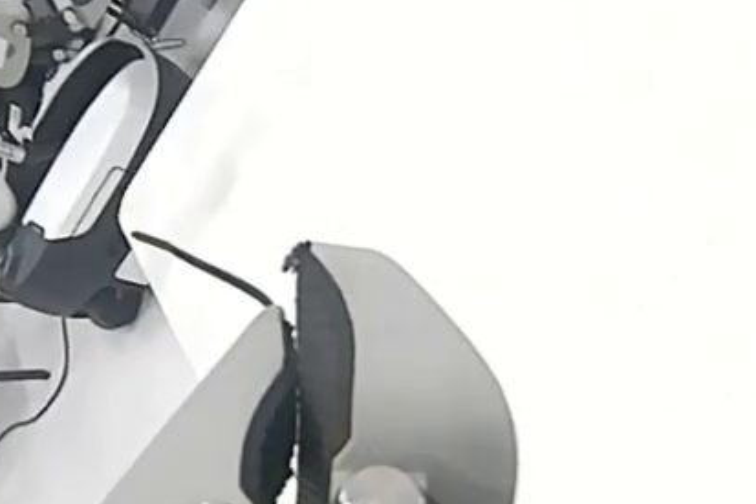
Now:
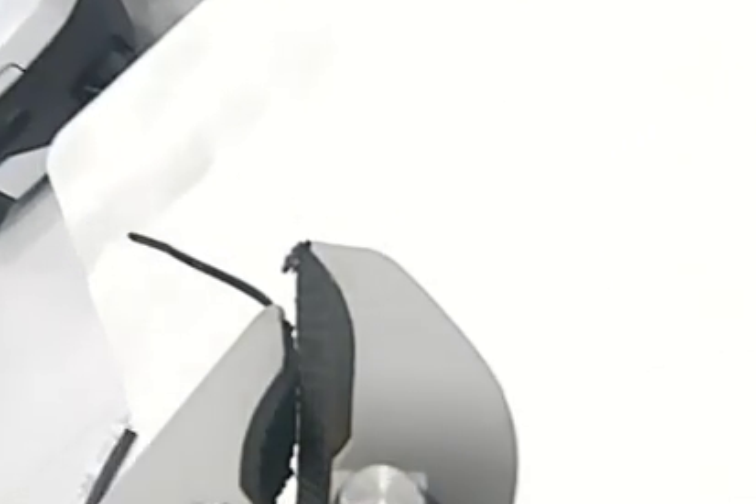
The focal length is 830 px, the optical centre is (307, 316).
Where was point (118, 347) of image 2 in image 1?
[190, 343]
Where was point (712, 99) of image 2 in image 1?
out of view
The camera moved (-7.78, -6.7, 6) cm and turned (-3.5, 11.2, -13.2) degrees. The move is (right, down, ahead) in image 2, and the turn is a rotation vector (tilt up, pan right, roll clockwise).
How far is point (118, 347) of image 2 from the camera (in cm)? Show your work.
Match in image 1: (190, 343)
Lens distortion: small
With the camera's turn undone = (190, 343) rotated by (3.5, -11.2, 13.2) degrees = (22, 245)
Disparity in y = 245 - 347 = -102 px
Pixels from centre = 245 - 316 = -71 px
Depth = (focal length × move down - pixels from centre × move ahead) / disparity = (830 × (-6.7) - (-71) × 6) / (-102) = (-5561 - (-426)) / (-102) = -5135 / (-102) = 50.3 cm
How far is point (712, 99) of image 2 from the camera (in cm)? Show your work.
Match in image 1: out of view, so can't triangulate
Depth ≈ 37.2 cm
